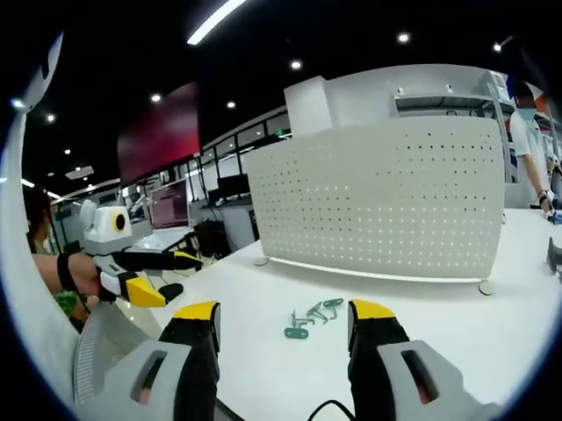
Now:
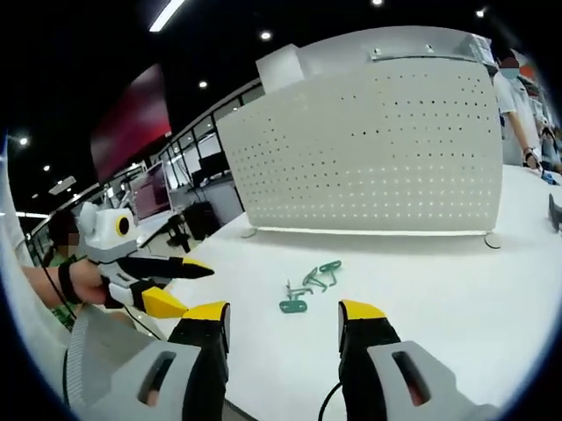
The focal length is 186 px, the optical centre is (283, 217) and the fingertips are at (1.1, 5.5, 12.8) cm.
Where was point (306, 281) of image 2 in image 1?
[309, 312]
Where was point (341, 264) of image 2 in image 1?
[343, 301]
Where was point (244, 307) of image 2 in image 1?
[249, 329]
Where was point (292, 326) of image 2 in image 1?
[294, 351]
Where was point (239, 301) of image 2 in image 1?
[243, 322]
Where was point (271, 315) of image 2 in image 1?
[275, 339]
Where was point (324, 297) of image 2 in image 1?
[325, 328]
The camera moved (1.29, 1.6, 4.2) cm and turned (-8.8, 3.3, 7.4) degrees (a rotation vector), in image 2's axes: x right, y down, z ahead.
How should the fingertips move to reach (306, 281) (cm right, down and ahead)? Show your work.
Same point in image 1: (309, 312)
Lens distortion: small
Without the rotation = (309, 312) rotated by (8.8, -3.3, -7.4) degrees = (306, 275)
Disparity in y = 275 − 281 = -6 px, too small to triangulate
Estimated depth ≈ 32.0 cm
Right of the camera ≈ 4.0 cm
Down from the camera ≈ 11.6 cm
Offset = (right, down, depth) − fingertips = (4.0, 11.6, 32.0) − (1.1, 5.5, 12.8) = (2.9, 6.1, 19.2) cm
Would the fingertips close on that exact spot? no
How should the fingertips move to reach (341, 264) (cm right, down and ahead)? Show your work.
Same point in image 1: (343, 301)
Lens distortion: too large to triangulate
Estimated depth ≈ 33.5 cm
Right of the camera ≈ 10.9 cm
Down from the camera ≈ 9.0 cm
Offset = (right, down, depth) − fingertips = (10.9, 9.0, 33.5) − (1.1, 5.5, 12.8) = (9.8, 3.5, 20.7) cm
Would the fingertips close on that exact spot? no
